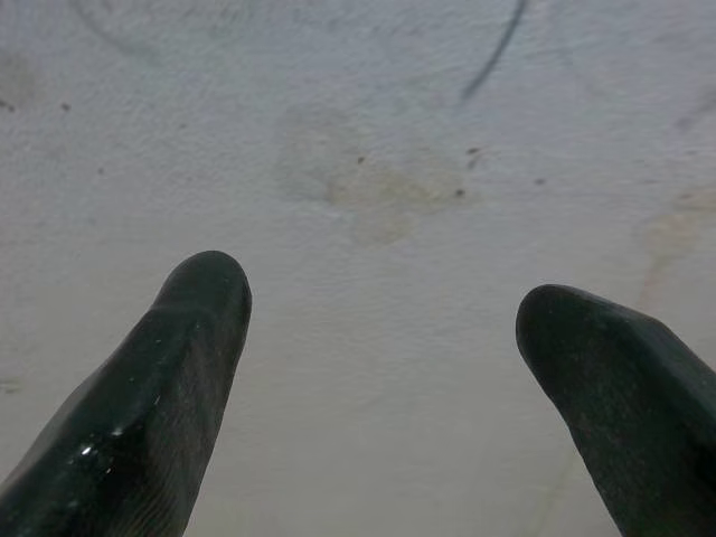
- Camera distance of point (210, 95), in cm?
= 25.3
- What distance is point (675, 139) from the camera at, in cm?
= 32.4
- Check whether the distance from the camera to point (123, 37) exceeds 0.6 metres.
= No.
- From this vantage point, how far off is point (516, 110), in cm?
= 29.3
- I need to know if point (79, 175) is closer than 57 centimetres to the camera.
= Yes.
